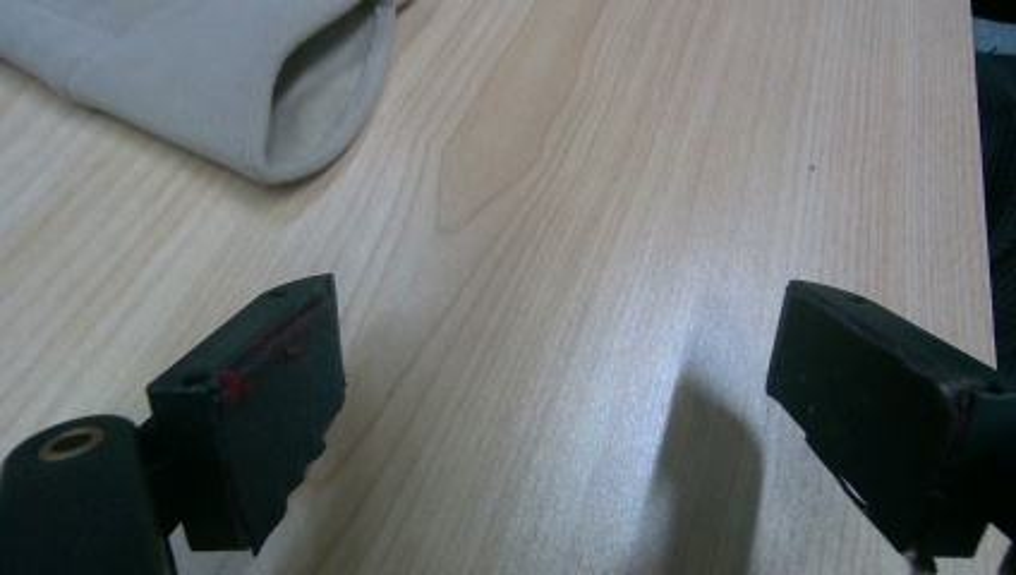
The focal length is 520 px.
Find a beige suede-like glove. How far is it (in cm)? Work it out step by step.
Location: (245, 77)
Edge pixels: (58, 92), (377, 92)
Apparent span = 377 - 58 = 319 px
Physical span ≈ 7.6 cm
Distance = focal length × physical span / apparent span = 520 × 7.6 / 319 = 12.4 cm
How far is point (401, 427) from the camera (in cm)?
9.8
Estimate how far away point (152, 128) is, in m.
0.12
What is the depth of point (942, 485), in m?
0.06
